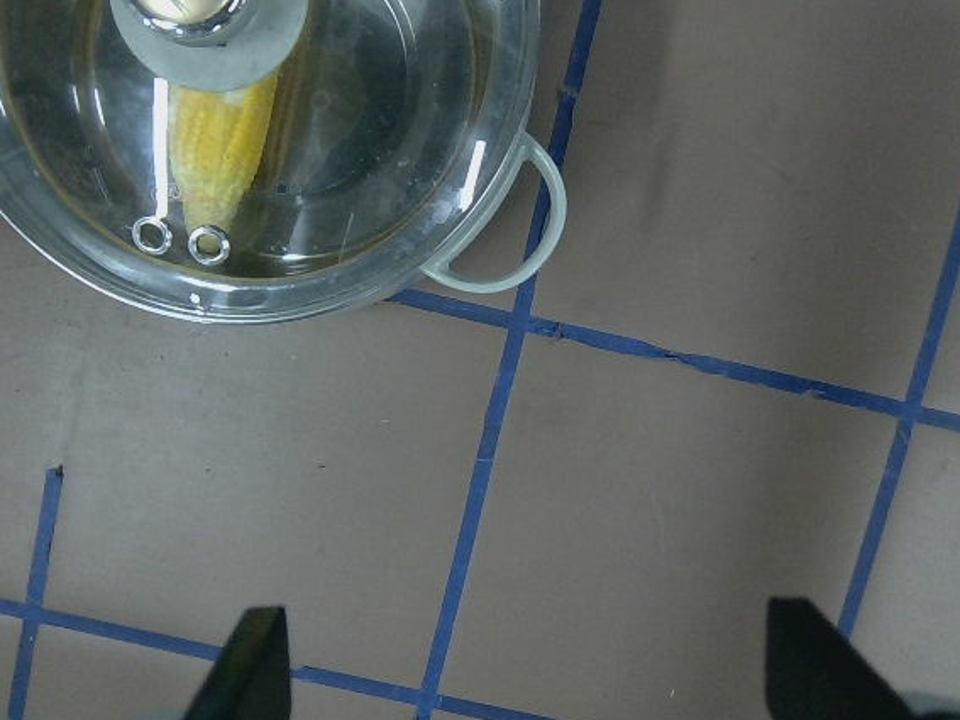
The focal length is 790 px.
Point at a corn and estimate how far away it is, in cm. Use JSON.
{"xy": [217, 132], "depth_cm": 35.9}
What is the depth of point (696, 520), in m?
0.47
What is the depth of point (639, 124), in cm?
44.0
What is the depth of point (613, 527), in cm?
46.7
